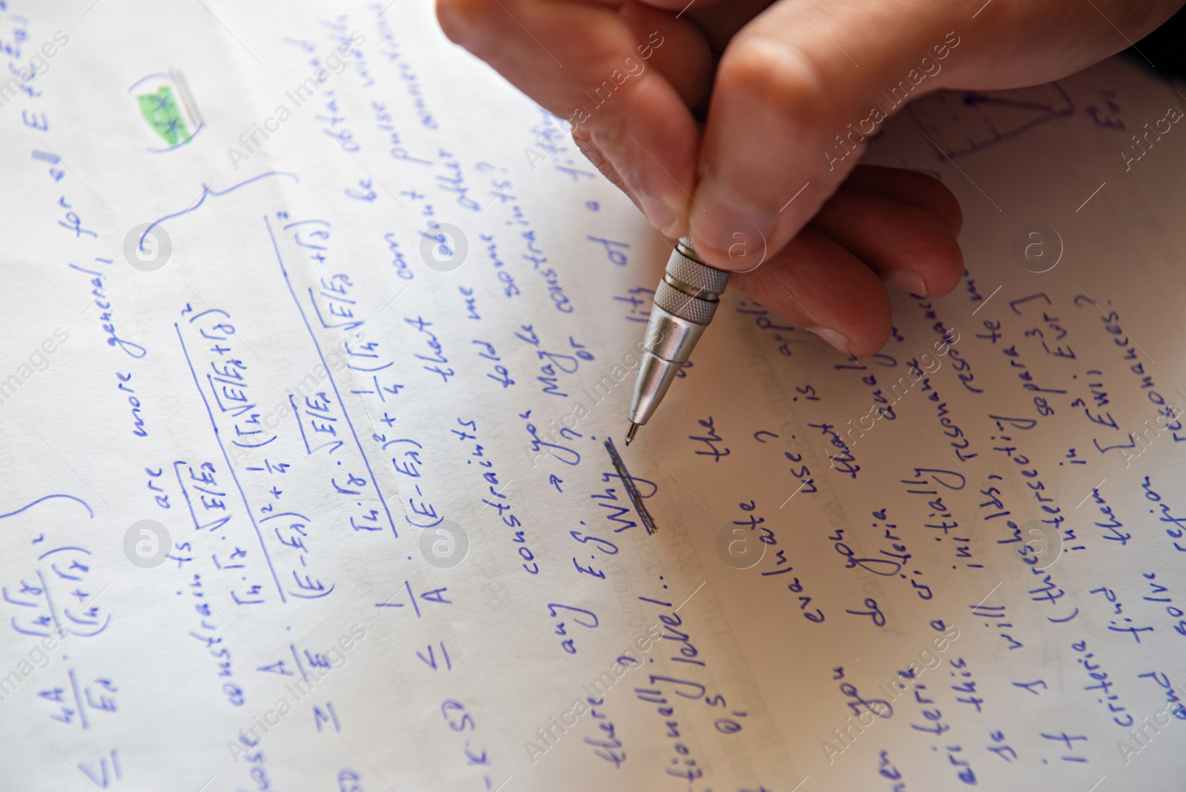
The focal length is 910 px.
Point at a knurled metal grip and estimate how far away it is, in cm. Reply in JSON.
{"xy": [691, 286], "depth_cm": 14.5}
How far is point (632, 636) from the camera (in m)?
0.15
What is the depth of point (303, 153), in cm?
17.6
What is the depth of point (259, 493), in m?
0.15
